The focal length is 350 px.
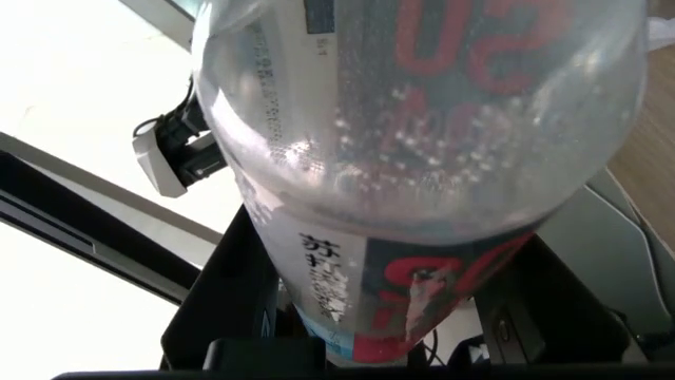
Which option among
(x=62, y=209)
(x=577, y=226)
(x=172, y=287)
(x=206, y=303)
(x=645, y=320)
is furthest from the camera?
(x=577, y=226)

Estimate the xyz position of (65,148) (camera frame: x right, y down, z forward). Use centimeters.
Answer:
(-89.8, -13.4, 112.7)

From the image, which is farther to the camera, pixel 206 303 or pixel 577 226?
pixel 577 226

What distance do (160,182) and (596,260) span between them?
43.94 inches

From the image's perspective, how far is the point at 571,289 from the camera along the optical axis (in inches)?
2.98

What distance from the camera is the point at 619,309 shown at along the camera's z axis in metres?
0.867

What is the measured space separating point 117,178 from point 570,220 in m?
1.536

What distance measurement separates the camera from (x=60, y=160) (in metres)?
1.084

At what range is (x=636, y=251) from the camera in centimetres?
90.6

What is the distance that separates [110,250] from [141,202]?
44.95 inches

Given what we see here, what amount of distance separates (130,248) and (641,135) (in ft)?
1.719

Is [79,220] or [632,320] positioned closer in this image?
[79,220]

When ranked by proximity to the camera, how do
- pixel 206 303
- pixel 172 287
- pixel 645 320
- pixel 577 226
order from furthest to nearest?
pixel 577 226 → pixel 645 320 → pixel 172 287 → pixel 206 303

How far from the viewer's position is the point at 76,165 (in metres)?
1.139

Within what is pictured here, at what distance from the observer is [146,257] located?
0.874ft

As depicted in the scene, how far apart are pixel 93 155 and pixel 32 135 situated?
170mm

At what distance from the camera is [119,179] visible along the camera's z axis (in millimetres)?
1234

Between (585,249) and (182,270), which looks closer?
(182,270)

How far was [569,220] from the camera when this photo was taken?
107.1 centimetres

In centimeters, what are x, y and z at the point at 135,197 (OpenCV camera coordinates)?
(-73.3, 3.3, 124.2)

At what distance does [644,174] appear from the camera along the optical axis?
0.362 meters

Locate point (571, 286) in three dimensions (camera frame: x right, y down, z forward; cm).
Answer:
(5.2, 2.2, 7.6)
